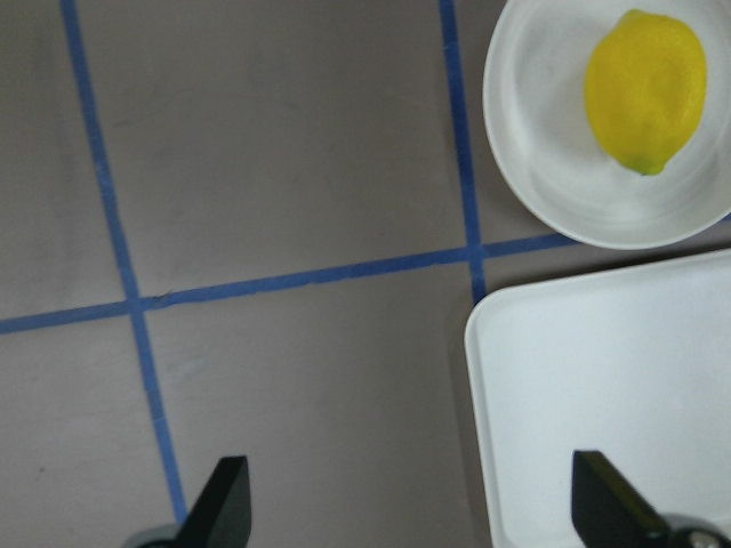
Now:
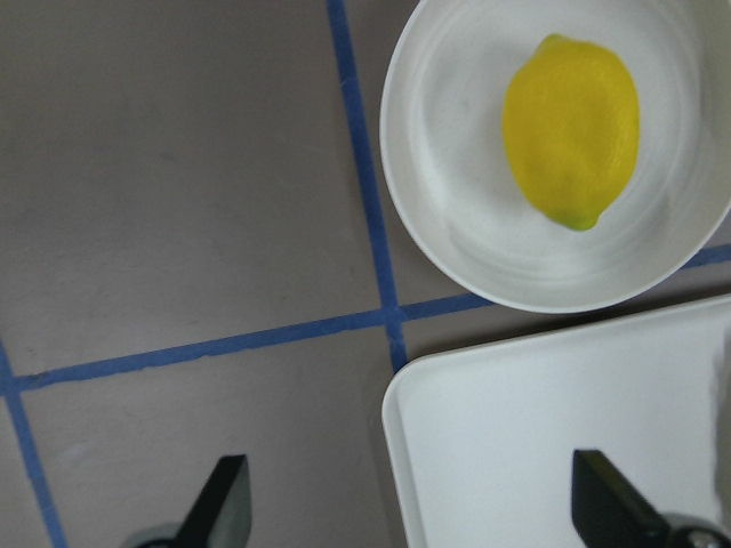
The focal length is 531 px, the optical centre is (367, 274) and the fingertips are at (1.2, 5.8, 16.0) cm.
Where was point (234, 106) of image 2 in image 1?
[351, 63]
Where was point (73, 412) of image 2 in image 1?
[191, 331]
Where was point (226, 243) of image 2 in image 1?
[336, 183]
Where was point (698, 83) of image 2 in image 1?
out of view
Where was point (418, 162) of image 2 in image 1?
[508, 117]
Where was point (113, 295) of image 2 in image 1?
[234, 226]
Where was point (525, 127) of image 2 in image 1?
[611, 83]
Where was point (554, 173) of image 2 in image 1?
[636, 120]
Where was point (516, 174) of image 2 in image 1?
[596, 126]
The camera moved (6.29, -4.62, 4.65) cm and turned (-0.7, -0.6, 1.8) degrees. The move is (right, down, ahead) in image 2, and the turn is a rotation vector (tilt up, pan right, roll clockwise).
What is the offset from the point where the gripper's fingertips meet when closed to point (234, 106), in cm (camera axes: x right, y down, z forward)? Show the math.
Same point in image 1: (351, 63)
Lens distortion: small
Corrected for the turn = (351, 63) rotated by (0.7, 0.6, -1.8) degrees = (350, 56)
Disparity in x = 350 − 234 = 116 px
Pixels from centre = 350 − 367 = -17 px
Depth = (focal length × move right − pixels from centre × move ahead) / disparity = (531 × 6.29 − (-17) × 4.65) / 116 = (3339.99 − (-79.05)) / 116 = 3419.04 / 116 = 29.5 cm
Right of the camera = (x − centre x) × depth / focal length = (234 − 367) × 29.5 / 531 = -7.4 cm
Down from the camera = (y − centre y) × depth / focal length = (106 − 274) × 29.5 / 531 = -9.3 cm
Offset = (right, down, depth) − fingertips = (-7.4, -9.3, 29.5) − (1.2, 5.8, 16.0) = (-8.6, -15.1, 13.5) cm
Between the fingers? no
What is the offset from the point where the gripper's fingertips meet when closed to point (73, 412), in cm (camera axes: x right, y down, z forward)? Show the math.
Same point in image 1: (191, 331)
Lens distortion: small
Corrected for the turn = (191, 331) rotated by (0.7, 0.6, -1.8) degrees = (199, 330)
Disparity in x = 199 − 73 = 126 px
Pixels from centre = 199 − 367 = -168 px
Depth = (focal length × move right − pixels from centre × move ahead) / disparity = (531 × 6.29 − (-168) × 4.65) / 126 = (3339.99 − (-781.2)) / 126 = 4121.19 / 126 = 32.7 cm
Right of the camera = (x − centre x) × depth / focal length = (73 − 367) × 32.7 / 531 = -18.1 cm
Down from the camera = (y − centre y) × depth / focal length = (412 − 274) × 32.7 / 531 = 8.5 cm
Offset = (right, down, depth) − fingertips = (-18.1, 8.5, 32.7) − (1.2, 5.8, 16.0) = (-19.3, 2.7, 16.7) cm
Between the fingers? no
